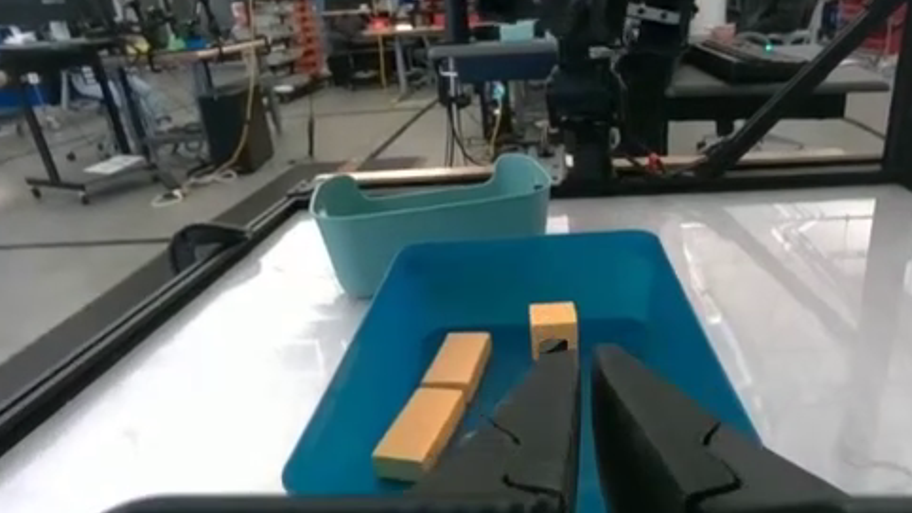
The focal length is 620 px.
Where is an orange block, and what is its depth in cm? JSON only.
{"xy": [458, 362], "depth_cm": 33.4}
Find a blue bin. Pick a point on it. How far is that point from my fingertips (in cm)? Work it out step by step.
Where the fingertips would meet: at (586, 368), depth ≈ 11.0 cm
Blue bin: at (369, 226), depth ≈ 42.9 cm
Ahead = object depth - fingertip depth = 42.9 - 11.0 = 31.9 cm
Right of the fingertips ≈ -12.2 cm
Down from the fingertips ≈ -4.3 cm
Straight-line distance = sqrt(ahead^2 + right^2 + down^2) = sqrt(31.9^2 + (-12.2)^2 + (-4.3)^2) = 34.4 cm
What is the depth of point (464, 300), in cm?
40.4
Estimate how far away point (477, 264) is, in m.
0.40
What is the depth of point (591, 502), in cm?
26.8
